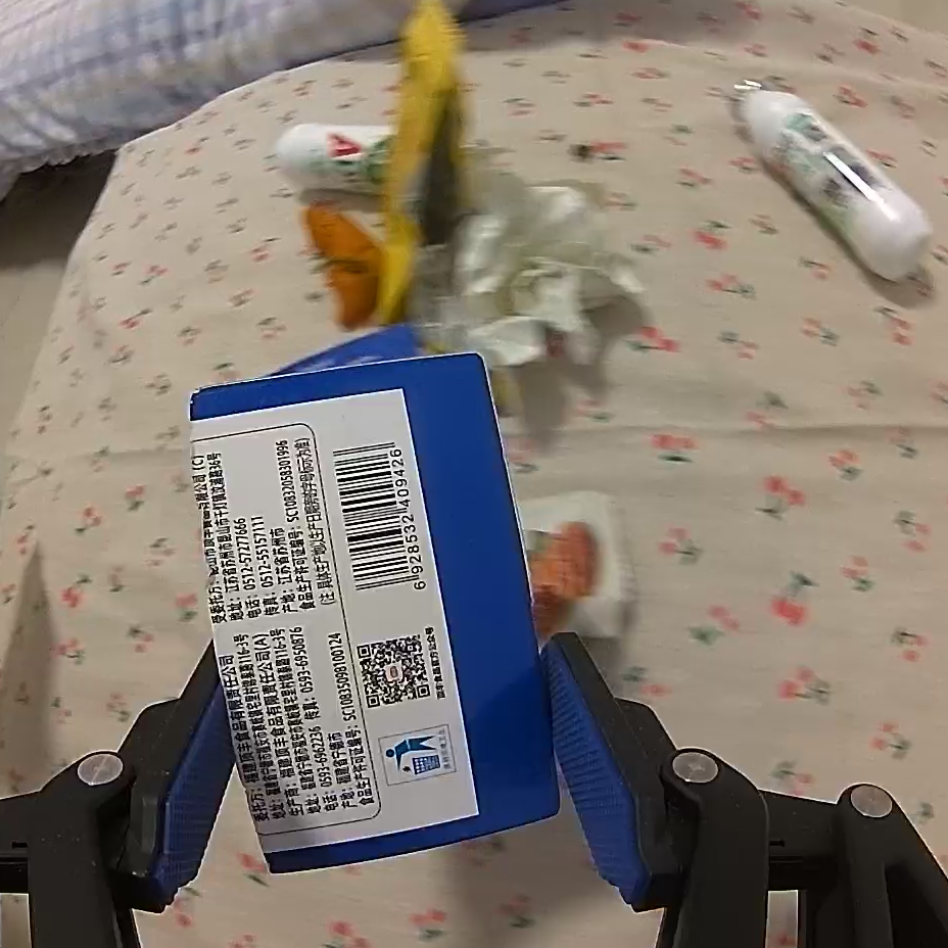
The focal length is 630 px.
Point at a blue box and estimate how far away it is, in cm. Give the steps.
Location: (369, 590)
Opposite edges: (215, 635), (527, 583)
Size in pixels = √((527 - 215)² + (635 - 583)²) = 316 px
Actual size ≈ 5.4 cm
Distance = focal length · actual size / size in pixels = 630 · 5.4 / 316 = 10.8 cm
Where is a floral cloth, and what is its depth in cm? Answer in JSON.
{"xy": [918, 522], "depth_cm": 16.8}
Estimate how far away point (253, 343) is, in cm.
29.0
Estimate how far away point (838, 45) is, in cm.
23.2
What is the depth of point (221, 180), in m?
0.361
